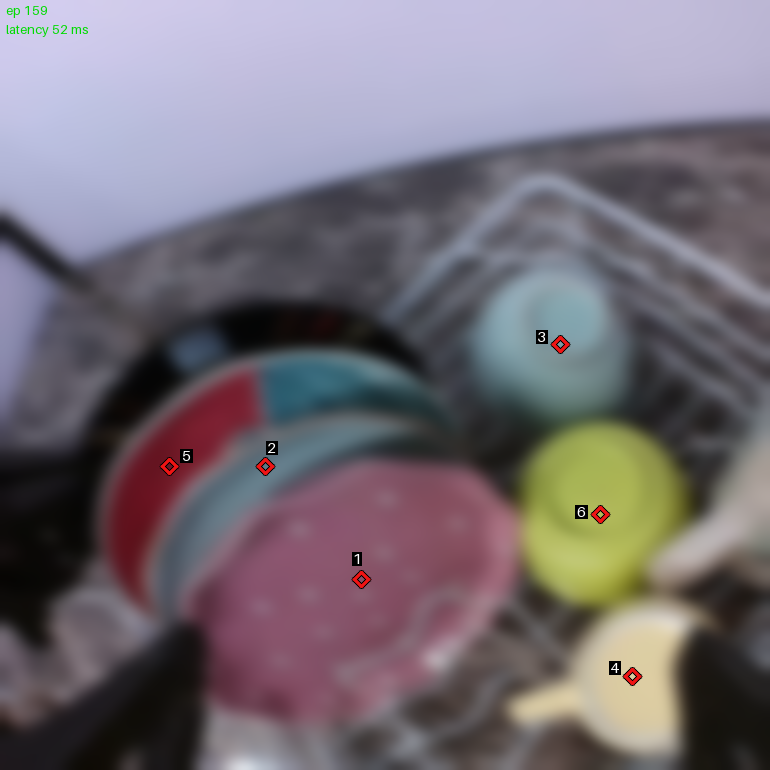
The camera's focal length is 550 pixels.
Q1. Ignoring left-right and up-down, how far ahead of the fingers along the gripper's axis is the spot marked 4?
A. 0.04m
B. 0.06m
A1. B.

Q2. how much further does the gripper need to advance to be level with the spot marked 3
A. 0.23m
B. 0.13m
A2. A.

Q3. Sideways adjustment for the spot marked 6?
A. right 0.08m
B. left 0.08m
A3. A.

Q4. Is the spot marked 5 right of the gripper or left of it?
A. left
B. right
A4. A.

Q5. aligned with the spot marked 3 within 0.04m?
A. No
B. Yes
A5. A.

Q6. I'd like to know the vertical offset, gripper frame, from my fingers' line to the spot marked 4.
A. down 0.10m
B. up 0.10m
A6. A.

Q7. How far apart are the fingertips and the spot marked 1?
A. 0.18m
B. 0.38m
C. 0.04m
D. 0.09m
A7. A.

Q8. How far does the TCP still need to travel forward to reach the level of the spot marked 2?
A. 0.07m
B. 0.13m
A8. B.

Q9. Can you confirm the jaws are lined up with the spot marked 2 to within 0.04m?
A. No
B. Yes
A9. A.

